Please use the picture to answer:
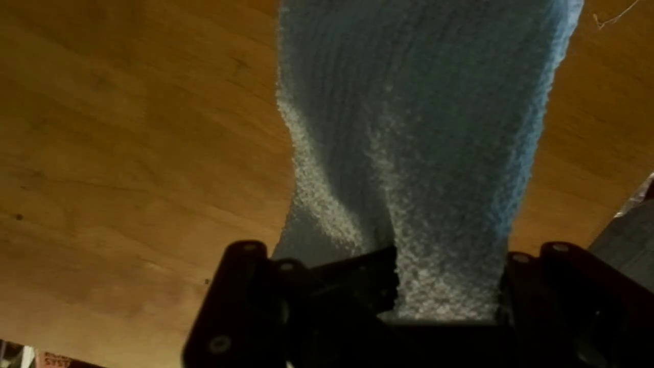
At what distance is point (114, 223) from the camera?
12.66 inches

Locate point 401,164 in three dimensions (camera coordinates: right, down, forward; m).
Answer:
(0.023, -0.007, 0.117)

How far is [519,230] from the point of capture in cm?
32.5

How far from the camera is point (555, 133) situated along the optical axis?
0.287 m

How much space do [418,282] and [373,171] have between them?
4.2 centimetres

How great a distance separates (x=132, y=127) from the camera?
28.4 centimetres

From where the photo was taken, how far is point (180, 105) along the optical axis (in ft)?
0.910

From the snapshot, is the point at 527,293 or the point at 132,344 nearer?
the point at 527,293

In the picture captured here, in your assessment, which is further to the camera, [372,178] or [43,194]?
[43,194]

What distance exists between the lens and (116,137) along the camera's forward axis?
0.288m

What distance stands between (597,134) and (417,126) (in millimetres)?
250

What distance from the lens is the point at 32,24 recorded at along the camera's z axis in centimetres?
25.2

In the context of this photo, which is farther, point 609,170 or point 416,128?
point 609,170

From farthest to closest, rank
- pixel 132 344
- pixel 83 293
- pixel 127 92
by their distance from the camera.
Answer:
pixel 132 344 > pixel 83 293 > pixel 127 92

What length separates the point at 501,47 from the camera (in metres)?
0.105

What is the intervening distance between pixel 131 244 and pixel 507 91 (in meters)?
0.328

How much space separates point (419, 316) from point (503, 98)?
0.064 metres

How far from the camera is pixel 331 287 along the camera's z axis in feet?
0.341

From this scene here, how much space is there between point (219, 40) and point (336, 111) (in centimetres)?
16.7

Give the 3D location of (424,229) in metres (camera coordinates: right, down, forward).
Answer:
(0.029, 0.013, 0.113)

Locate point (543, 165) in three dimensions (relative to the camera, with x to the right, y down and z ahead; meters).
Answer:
(0.172, -0.017, 0.299)

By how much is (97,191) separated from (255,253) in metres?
0.256

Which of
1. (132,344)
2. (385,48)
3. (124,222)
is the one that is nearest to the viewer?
(385,48)
